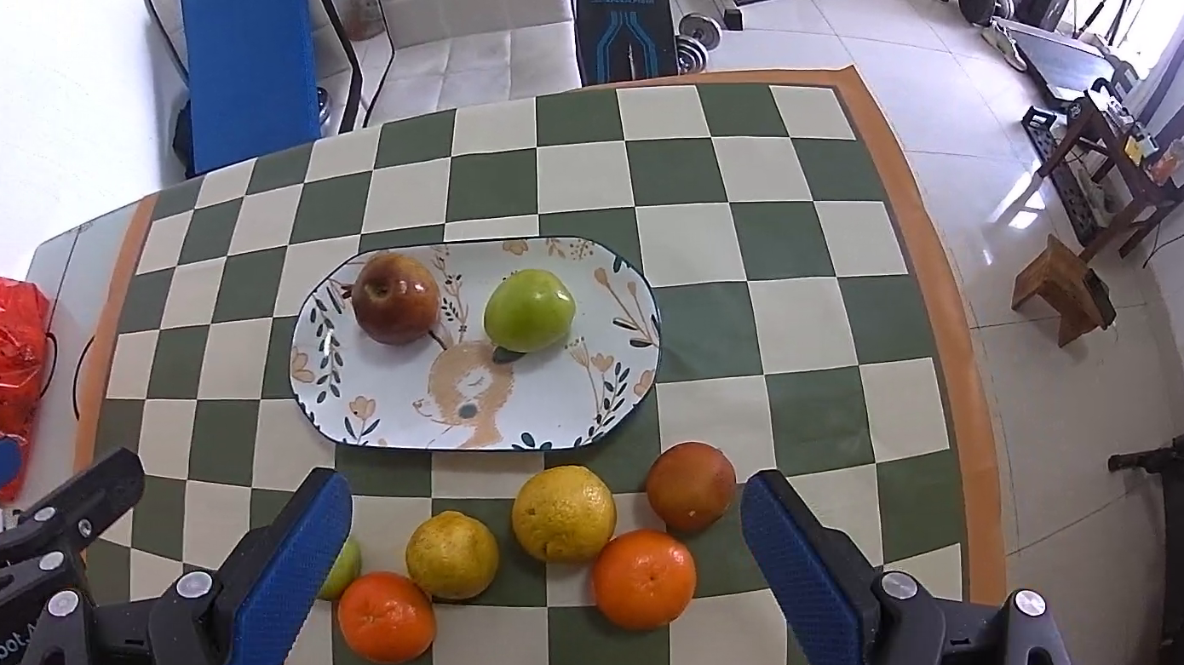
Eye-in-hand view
**Question:** Starting from the centre of the picture, which direction leads away from the red apple at pixel [395, 297], left or right?
**Answer:** right

**Question:** Which side edge of the image, left or right, would the red apple at pixel [395, 297] reach first if pushed sideways along the shortest route out?
**Answer:** left

**Question:** If this photo were printed across a two-page spread, which page would the oval patterned plate at pixel [378, 416] be on, left or right?
**Answer:** left

